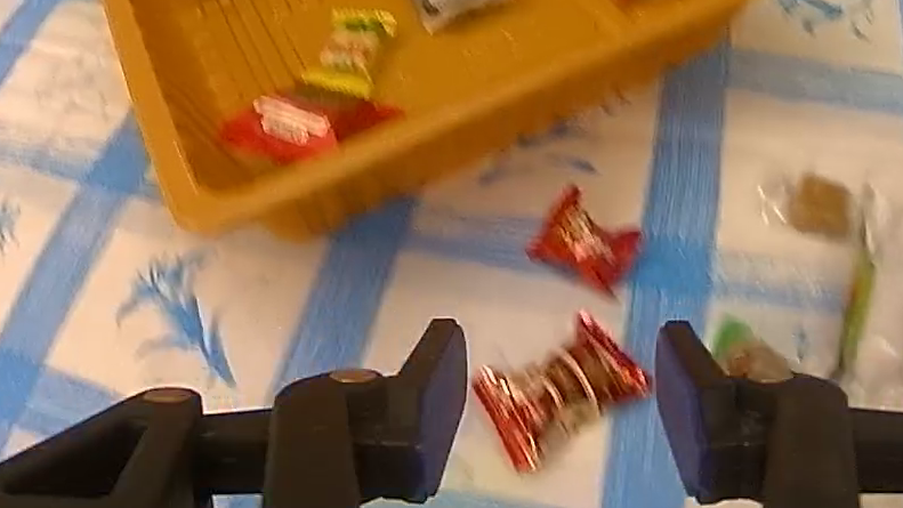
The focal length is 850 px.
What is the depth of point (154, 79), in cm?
28.5
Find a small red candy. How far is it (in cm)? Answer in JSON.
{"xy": [585, 238], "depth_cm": 30.3}
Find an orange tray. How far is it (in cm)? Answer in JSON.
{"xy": [219, 186], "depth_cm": 27.3}
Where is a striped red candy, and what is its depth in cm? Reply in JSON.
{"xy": [561, 402], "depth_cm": 26.4}
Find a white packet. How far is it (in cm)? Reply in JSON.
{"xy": [899, 295], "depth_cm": 28.1}
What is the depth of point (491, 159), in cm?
34.8
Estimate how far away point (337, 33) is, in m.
0.37
